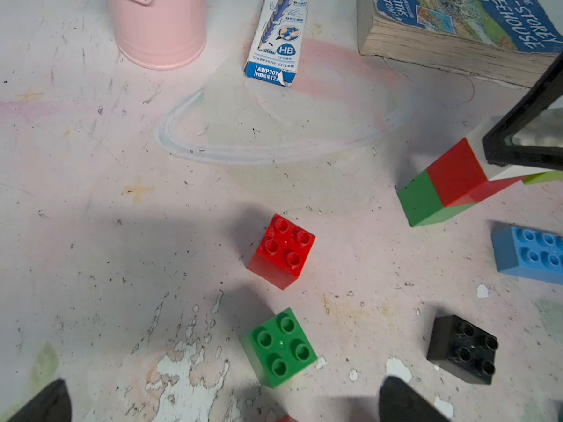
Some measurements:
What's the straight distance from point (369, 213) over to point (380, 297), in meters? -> 0.066 m or so.
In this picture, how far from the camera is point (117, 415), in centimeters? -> Estimated at 18.9 cm.
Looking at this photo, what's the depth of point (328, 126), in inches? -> 12.4 in or so.
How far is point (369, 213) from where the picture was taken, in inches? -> The camera is 11.4 in from point (369, 213).
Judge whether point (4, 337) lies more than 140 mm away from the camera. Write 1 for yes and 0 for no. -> 1
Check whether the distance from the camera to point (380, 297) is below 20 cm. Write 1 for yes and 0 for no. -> 0
